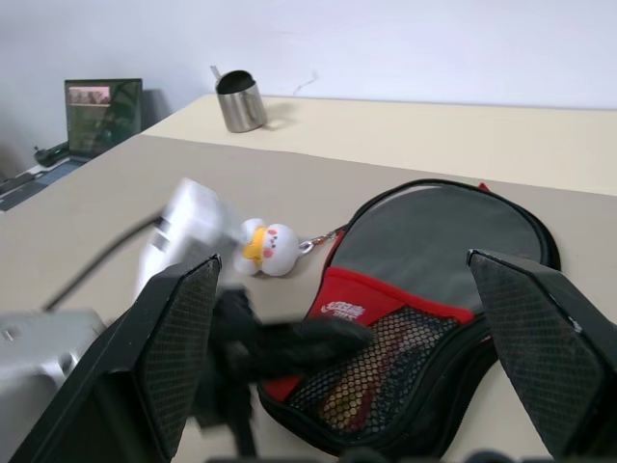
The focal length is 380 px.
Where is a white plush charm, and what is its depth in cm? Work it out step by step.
Position in the image: (271, 251)
Edges: (263, 272), (274, 224)
Apparent size = sqrt((274 - 263)^2 + (272 - 224)^2) = 49 px
Real size ≈ 4.8 cm
Distance from the camera = focal length * real size / apparent size = 380 * 4.8 / 49 = 37.2 cm
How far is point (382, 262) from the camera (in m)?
0.335
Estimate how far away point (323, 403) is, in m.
0.242
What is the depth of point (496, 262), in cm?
9.2
